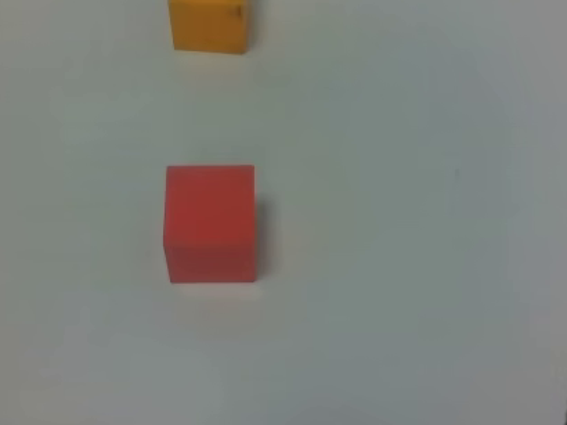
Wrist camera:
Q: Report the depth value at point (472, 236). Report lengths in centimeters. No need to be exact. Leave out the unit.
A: 41
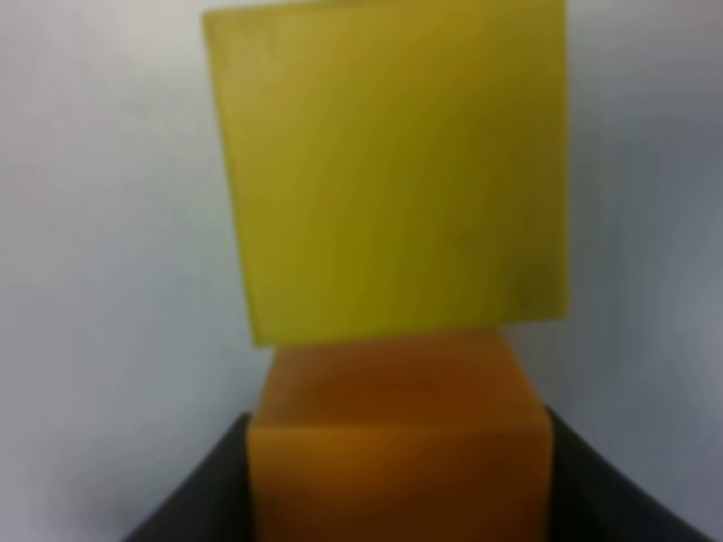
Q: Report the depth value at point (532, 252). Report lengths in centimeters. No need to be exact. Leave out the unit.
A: 8
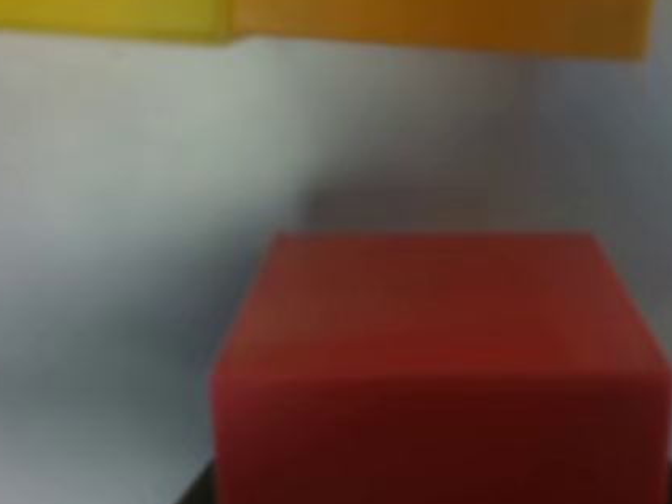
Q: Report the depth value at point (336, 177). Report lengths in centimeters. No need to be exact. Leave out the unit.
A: 14
